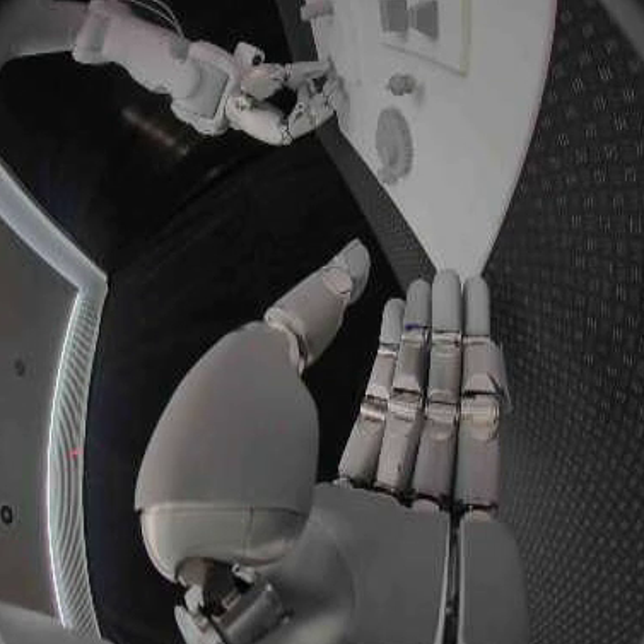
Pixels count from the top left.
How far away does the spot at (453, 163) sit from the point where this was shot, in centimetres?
15.6 centimetres
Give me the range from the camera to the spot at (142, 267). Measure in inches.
58.3 inches
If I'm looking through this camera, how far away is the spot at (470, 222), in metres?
0.163 metres
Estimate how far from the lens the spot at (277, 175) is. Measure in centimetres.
129.6 centimetres
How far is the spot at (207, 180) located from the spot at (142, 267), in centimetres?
71.9 centimetres
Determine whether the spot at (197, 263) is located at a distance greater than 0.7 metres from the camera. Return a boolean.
True
